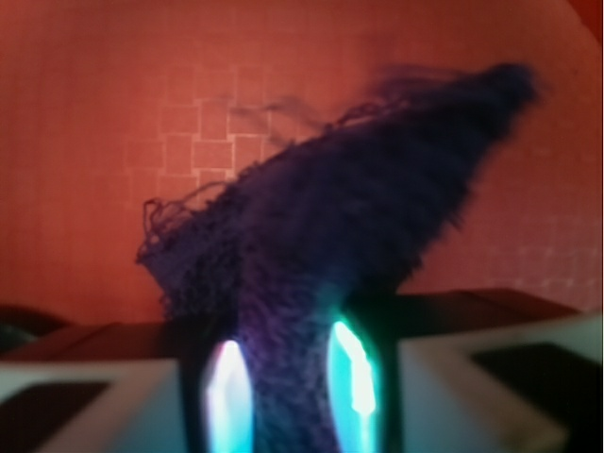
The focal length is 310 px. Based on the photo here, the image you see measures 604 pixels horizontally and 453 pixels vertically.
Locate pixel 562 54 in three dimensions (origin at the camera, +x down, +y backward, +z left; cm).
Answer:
(-4.6, -7.1, -7.2)

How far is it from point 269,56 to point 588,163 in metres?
0.087

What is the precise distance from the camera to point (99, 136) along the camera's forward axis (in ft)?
0.236

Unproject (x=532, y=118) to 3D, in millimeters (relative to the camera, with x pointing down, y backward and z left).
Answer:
(-28, -73, -62)

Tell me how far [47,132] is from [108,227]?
0.028 metres

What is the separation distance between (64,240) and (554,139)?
0.126 metres

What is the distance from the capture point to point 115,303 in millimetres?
75

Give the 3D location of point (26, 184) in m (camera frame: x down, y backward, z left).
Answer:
(-0.012, -0.073, 0.065)

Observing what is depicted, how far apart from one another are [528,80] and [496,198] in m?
0.031

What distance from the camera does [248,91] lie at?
2.88 inches

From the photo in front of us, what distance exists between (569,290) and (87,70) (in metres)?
0.136

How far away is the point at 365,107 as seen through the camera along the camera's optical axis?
73mm

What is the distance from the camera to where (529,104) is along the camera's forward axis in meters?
0.073

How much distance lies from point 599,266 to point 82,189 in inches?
5.44

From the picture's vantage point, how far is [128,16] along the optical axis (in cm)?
7.0

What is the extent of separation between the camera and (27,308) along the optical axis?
7.5 centimetres

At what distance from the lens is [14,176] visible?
0.237 ft

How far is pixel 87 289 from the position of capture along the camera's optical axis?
0.075 meters
